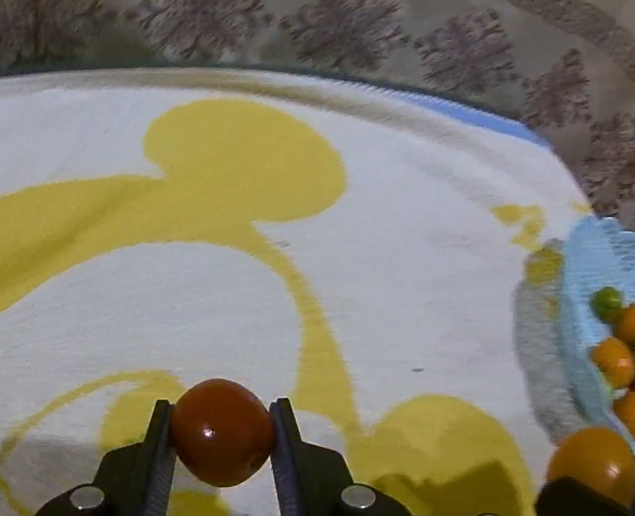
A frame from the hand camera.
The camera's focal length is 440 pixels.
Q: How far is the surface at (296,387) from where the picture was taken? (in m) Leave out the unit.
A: 0.234
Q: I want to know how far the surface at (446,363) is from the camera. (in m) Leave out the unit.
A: 0.269
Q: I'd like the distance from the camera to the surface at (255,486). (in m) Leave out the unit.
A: 0.197
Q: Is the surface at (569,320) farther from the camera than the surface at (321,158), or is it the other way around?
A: surface at (321,158)
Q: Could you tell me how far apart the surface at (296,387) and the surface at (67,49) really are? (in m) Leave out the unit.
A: 0.382
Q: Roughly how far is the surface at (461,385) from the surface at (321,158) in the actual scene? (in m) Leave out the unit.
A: 0.198
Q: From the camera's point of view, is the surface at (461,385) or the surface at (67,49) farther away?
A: surface at (67,49)
